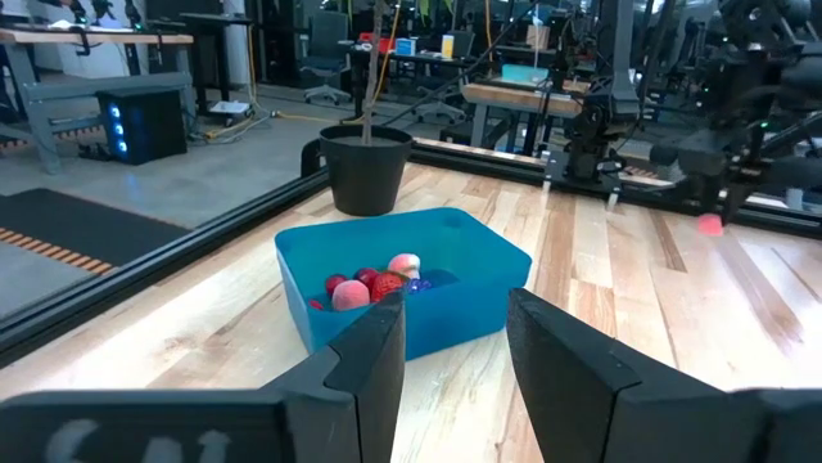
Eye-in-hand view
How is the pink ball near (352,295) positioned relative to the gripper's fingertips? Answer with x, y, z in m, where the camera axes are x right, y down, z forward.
(-0.062, 0.030, 0.233)
